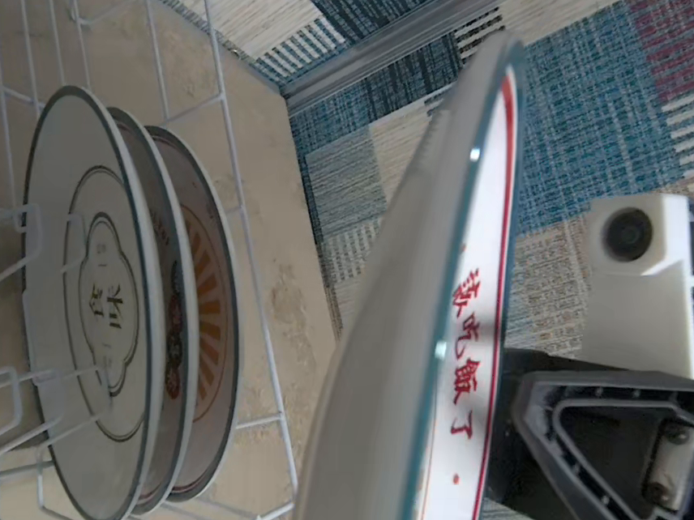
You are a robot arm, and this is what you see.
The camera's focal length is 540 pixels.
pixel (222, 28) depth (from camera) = 70.5 centimetres
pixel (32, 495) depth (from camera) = 30.3 centimetres
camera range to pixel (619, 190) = 68.0 centimetres
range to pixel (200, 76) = 62.3 centimetres
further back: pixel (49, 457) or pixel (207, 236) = pixel (49, 457)
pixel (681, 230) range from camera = 24.1 centimetres
